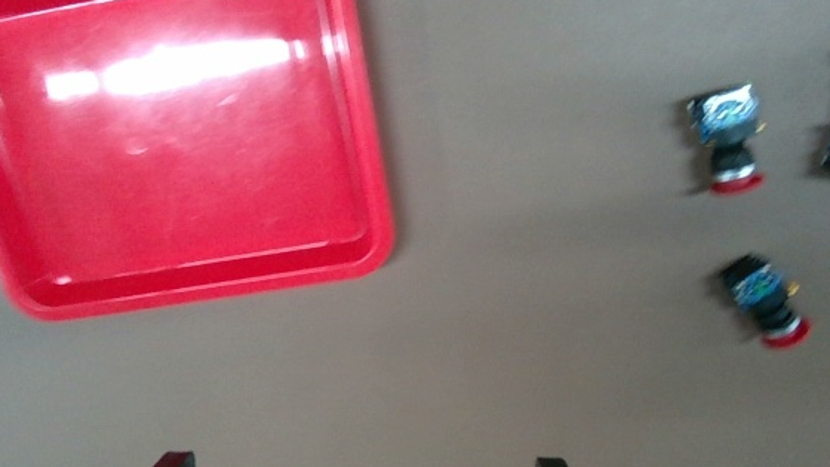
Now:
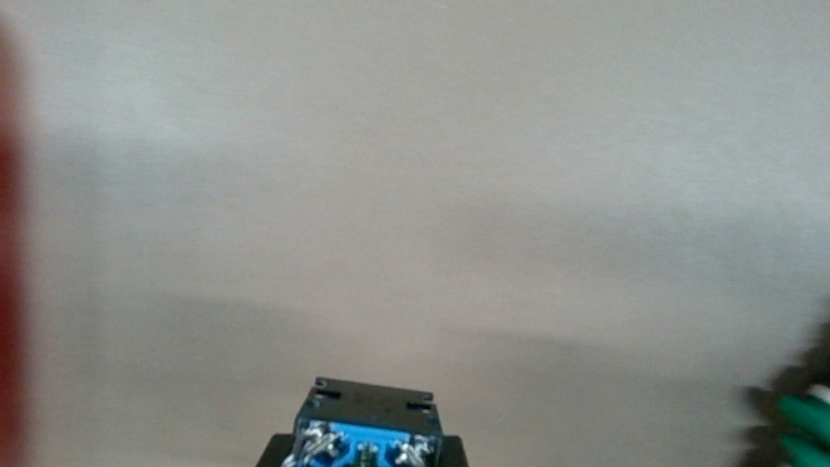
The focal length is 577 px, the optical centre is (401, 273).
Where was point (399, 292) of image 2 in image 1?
[613, 46]
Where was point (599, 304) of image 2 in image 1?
[737, 20]
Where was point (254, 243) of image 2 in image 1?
[522, 39]
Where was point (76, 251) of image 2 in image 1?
[416, 73]
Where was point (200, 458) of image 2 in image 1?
[509, 184]
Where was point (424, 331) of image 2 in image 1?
[632, 66]
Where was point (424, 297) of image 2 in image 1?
[629, 44]
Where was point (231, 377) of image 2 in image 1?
[521, 127]
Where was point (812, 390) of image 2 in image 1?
out of view
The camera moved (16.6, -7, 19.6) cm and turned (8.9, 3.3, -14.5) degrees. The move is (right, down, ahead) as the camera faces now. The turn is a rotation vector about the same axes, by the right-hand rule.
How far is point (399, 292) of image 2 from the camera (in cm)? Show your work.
Same point in image 1: (613, 46)
Lens distortion: small
With the camera's turn undone = (613, 46) rotated by (-8.9, -3.3, 14.5) degrees = (605, 199)
Parallax in x = 605 - 399 = 206 px
Pixels from centre = 605 - 401 = 204 px
Depth = (focal length * move right - pixels from centre * move ahead) / parallax = (577 * 16.6 - 204 * 19.6) / 206 = (9578.2 - 3998.4) / 206 = 5579.8 / 206 = 27.1 cm
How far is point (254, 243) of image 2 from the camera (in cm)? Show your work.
Same point in image 1: (522, 39)
Lens distortion: small
With the camera's turn undone = (522, 39) rotated by (-8.9, -3.3, 14.5) degrees = (524, 170)
Parallax in x = 524 - 254 = 270 px
Pixels from centre = 524 - 401 = 123 px
Depth = (focal length * move right - pixels from centre * move ahead) / parallax = (577 * 16.6 - 123 * 19.6) / 270 = (9578.2 - 2410.8) / 270 = 7167.4 / 270 = 26.5 cm
